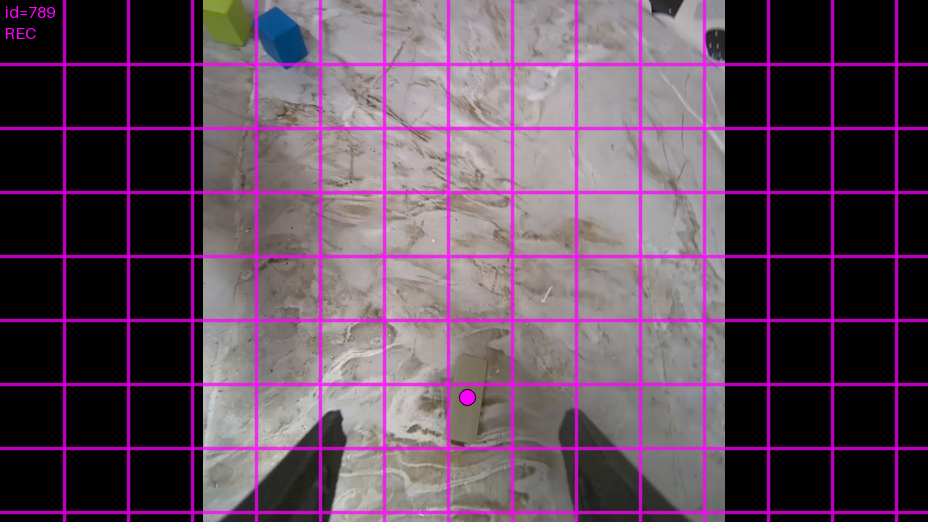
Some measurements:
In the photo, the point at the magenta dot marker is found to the right of the gripper.
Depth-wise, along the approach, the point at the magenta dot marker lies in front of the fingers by 9.4 centimeters.
